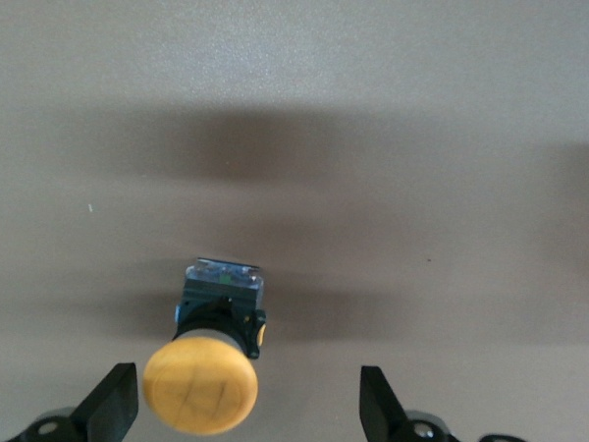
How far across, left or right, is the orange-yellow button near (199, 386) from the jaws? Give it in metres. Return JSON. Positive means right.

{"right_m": -0.015}

